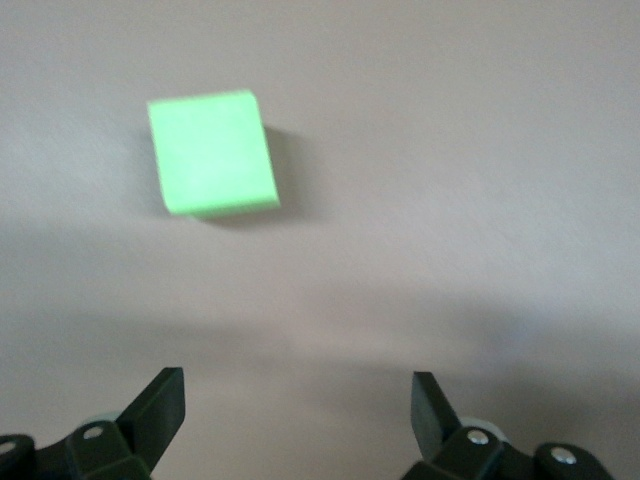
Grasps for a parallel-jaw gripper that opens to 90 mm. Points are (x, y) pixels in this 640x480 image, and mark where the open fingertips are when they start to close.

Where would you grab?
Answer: [[155, 172], [287, 154]]

